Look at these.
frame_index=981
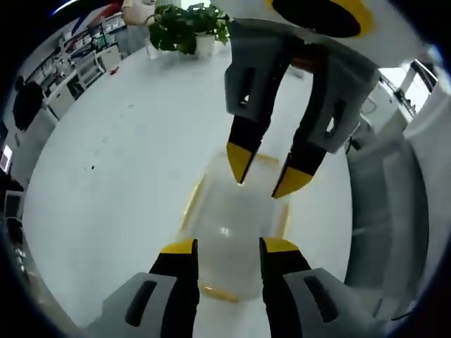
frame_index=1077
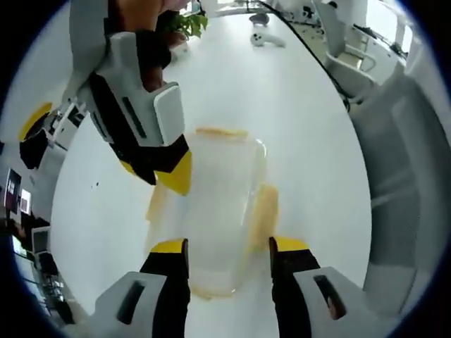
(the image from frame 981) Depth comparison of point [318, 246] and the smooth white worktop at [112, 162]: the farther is the smooth white worktop at [112, 162].
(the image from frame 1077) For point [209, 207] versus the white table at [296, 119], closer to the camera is point [209, 207].
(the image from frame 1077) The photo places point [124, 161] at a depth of eleven centimetres.
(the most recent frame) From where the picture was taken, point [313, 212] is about eighteen centimetres away.
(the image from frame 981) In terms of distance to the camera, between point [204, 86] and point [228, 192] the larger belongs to point [204, 86].
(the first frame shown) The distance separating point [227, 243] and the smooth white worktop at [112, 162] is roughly twenty-nine centimetres.
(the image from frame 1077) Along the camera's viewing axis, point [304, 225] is eighteen centimetres out.
